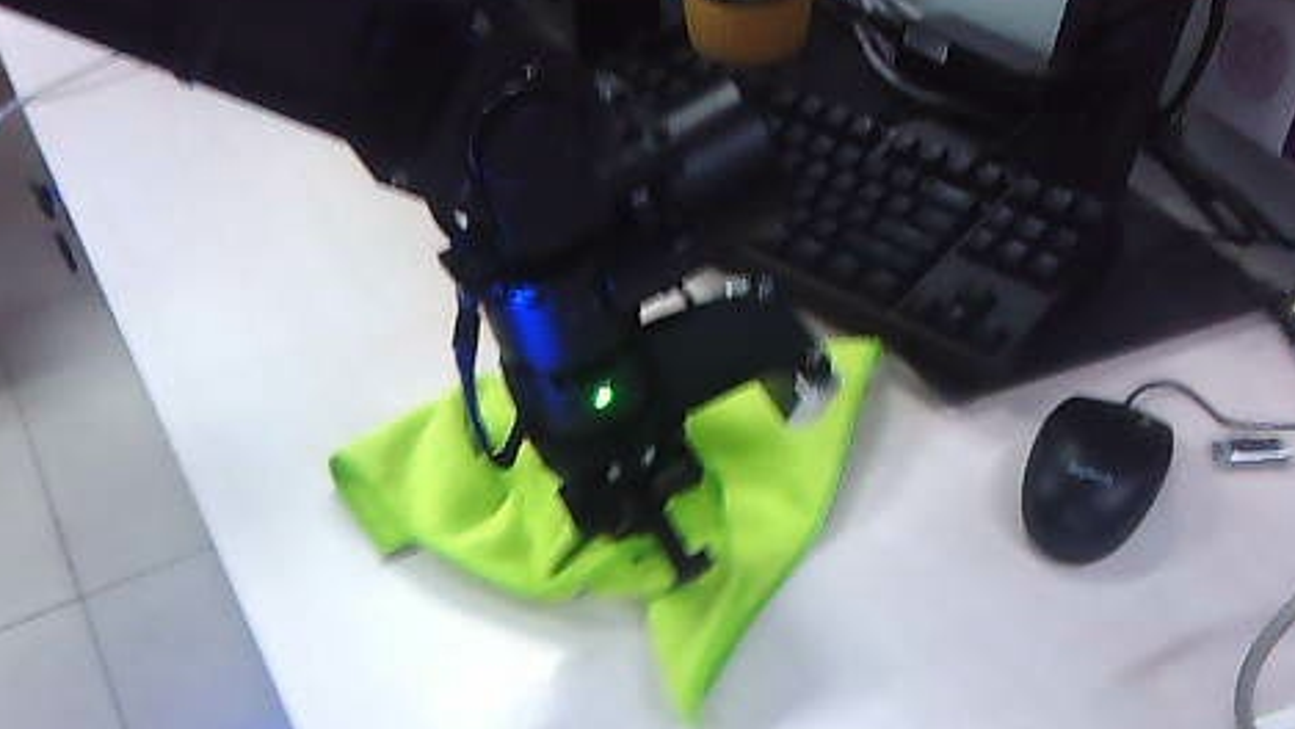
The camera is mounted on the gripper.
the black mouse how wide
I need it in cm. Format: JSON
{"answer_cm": 6.1}
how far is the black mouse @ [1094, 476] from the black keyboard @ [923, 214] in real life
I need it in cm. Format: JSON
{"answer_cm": 19.6}
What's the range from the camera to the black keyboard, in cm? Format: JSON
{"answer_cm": 70.8}
